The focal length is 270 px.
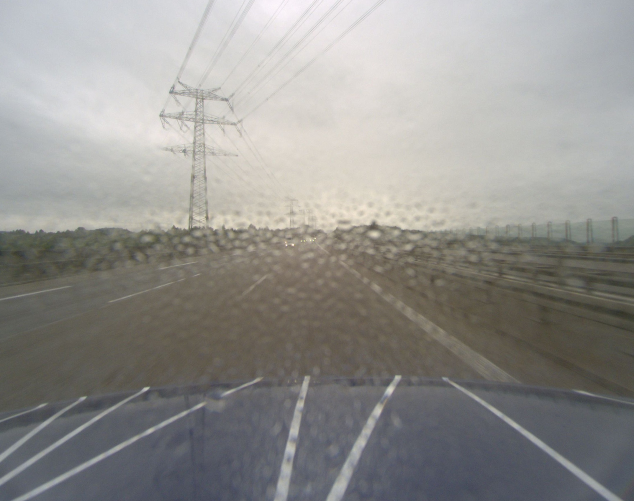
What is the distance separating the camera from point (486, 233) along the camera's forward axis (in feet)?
130

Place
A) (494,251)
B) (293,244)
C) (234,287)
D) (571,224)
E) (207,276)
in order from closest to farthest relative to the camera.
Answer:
(234,287)
(207,276)
(571,224)
(494,251)
(293,244)

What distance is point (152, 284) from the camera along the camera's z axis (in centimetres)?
1092

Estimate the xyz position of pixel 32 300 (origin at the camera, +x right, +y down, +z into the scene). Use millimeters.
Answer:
(-9151, 1600, 8346)

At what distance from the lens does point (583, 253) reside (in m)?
24.5

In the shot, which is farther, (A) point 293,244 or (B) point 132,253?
(A) point 293,244

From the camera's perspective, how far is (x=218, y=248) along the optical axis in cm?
4071

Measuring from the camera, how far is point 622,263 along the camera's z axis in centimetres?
2142

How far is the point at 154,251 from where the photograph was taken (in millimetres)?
25827

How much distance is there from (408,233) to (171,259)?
2346 inches

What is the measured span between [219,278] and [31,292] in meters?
6.85

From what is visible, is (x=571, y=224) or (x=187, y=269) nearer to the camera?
(x=187, y=269)

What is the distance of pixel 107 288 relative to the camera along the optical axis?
10518 mm

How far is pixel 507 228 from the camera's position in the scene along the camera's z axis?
116ft

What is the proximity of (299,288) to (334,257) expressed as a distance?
14.9m

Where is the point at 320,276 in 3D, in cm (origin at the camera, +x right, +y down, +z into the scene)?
(14, 116, 1194)

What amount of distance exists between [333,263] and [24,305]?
14940 mm

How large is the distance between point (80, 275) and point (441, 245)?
168 feet

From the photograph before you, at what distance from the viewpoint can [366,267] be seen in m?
14.7

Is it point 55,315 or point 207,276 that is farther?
point 207,276

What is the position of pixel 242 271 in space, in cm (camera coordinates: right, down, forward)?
(-413, 115, 1467)

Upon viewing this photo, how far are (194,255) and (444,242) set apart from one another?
44.1 m

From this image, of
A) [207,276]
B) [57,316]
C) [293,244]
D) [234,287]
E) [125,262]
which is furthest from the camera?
[293,244]
